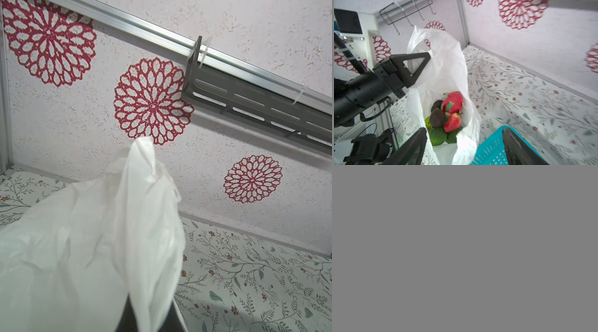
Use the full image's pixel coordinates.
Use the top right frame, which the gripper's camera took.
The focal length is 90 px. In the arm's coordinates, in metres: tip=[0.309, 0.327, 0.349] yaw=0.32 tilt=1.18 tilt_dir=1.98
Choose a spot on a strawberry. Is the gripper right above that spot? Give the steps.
Strawberry: pixel (453, 123)
Where the gripper would land: (477, 148)
Offset right in the picture ≈ -0.093 m
Offset up in the picture ≈ 0.085 m
Picture right, in the arm's axes = (cos(yaw), sin(yaw)) = (cos(0.32), sin(0.32)) = (0.949, 0.315)
Picture up, in the arm's axes = (-sin(yaw), cos(yaw)) = (-0.315, 0.949)
Move = offset right × picture right + offset up × picture up = -0.093 × (0.949, 0.315) + 0.085 × (-0.315, 0.949) = (-0.115, 0.051) m
New position = tip + move = (0.309, 0.327) + (-0.115, 0.051) = (0.194, 0.378) m
Length of the move = √((-0.115)² + 0.051²) = 0.126 m
Lined up (within 0.02 m)? 0.126 ≥ 0.02, so no
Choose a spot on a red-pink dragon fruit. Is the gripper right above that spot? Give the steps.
Red-pink dragon fruit: pixel (453, 102)
Where the gripper would land: (477, 148)
Offset right in the picture ≈ -0.100 m
Offset up in the picture ≈ 0.163 m
Picture right, in the arm's axes = (cos(yaw), sin(yaw)) = (cos(0.32), sin(0.32)) = (0.949, 0.315)
Picture up, in the arm's axes = (-sin(yaw), cos(yaw)) = (-0.315, 0.949)
Move = offset right × picture right + offset up × picture up = -0.100 × (0.949, 0.315) + 0.163 × (-0.315, 0.949) = (-0.146, 0.123) m
New position = tip + move = (0.309, 0.327) + (-0.146, 0.123) = (0.163, 0.450) m
Length of the move = √((-0.146)² + 0.123²) = 0.191 m
Lined up (within 0.02 m)? 0.191 ≥ 0.02, so no
